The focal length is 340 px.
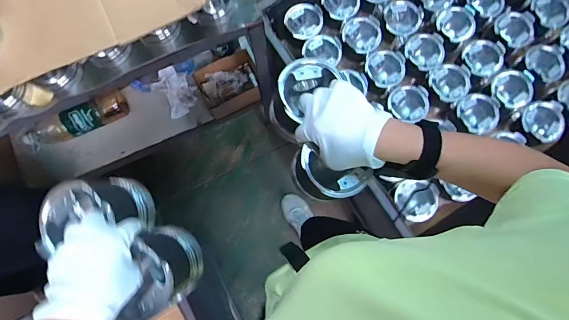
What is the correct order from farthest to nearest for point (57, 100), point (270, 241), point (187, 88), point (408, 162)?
point (270, 241)
point (187, 88)
point (57, 100)
point (408, 162)

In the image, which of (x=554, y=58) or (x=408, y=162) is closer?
(x=408, y=162)

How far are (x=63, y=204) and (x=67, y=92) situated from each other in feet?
1.33

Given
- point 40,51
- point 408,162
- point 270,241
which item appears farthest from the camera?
point 270,241

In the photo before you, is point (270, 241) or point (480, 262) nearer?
point (480, 262)

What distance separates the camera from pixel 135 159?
3.754 ft

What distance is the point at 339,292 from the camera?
0.924 ft

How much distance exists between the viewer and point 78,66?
0.71 metres

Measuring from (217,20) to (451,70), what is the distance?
22.92 inches

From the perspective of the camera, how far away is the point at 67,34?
604 mm

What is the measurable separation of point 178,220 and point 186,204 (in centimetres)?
7.3

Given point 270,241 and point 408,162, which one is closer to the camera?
point 408,162

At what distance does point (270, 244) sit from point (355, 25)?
89.9 cm

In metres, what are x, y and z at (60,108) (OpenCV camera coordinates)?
(-0.490, -0.113, 0.751)

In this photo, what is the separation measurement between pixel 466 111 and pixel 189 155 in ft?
3.44

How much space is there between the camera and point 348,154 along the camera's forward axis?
418 millimetres

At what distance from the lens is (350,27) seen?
0.88 m

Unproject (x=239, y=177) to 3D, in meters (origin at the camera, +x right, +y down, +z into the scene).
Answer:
(-0.190, 0.076, 1.469)

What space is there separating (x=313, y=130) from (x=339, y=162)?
0.05m

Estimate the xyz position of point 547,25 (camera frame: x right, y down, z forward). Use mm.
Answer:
(682, -348, 890)

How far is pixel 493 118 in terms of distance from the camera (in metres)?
0.83

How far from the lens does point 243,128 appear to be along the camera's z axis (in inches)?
57.33

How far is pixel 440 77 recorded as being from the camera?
87.4 cm
